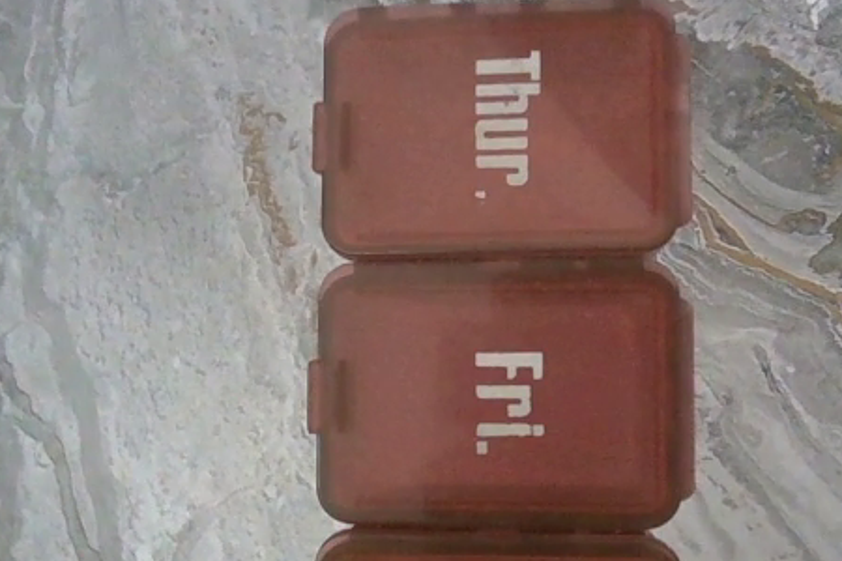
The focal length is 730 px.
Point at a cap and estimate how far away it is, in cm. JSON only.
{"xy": [511, 128], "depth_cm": 7.7}
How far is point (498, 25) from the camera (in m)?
0.078
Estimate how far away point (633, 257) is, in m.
0.076
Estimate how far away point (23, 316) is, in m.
0.282
